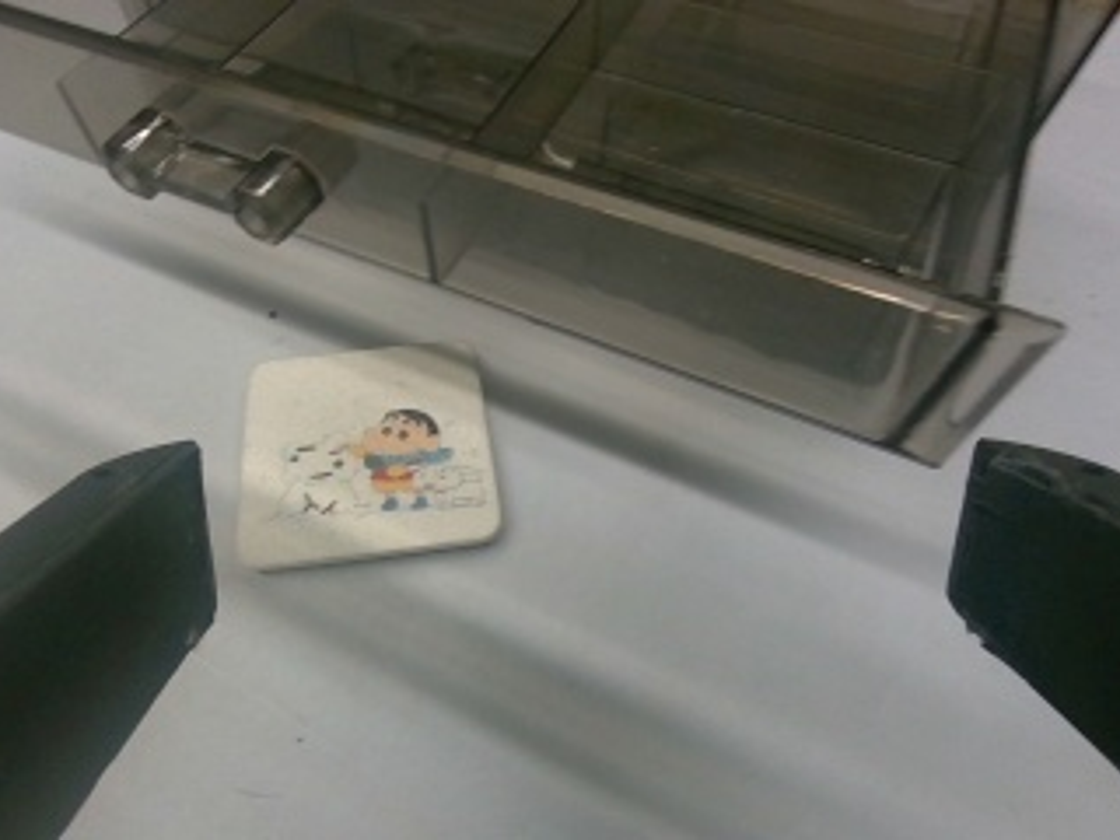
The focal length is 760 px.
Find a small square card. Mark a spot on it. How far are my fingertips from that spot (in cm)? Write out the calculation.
Where the fingertips would meet: pixel (566, 463), depth ≈ 11.2 cm
Small square card: pixel (369, 477), depth ≈ 17.3 cm
Forward = object depth − fingertip depth = 17.3 − 11.2 = 6.1 cm
Right of the fingertips ≈ -4.0 cm
Down from the fingertips ≈ 0.7 cm
Distance = √(forward² + right² + down²) = √(6.1² + (-4.0)² + 0.7²) = 7.3 cm
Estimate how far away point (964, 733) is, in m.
0.146
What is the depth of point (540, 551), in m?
0.168
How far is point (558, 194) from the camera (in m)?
0.097
